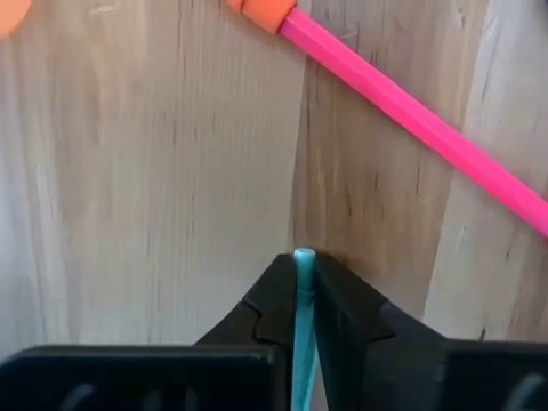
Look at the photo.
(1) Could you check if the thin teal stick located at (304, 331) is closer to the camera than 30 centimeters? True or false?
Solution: true
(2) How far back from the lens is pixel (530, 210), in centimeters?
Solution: 9.7
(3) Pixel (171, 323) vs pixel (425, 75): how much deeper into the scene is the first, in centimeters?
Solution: 2.1
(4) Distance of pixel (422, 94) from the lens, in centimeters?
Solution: 9.5
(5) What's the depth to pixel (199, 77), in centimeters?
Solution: 9.7
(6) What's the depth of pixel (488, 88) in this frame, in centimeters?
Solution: 9.4
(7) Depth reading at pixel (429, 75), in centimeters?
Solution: 9.4
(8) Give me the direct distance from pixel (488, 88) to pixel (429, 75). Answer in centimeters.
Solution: 1.5
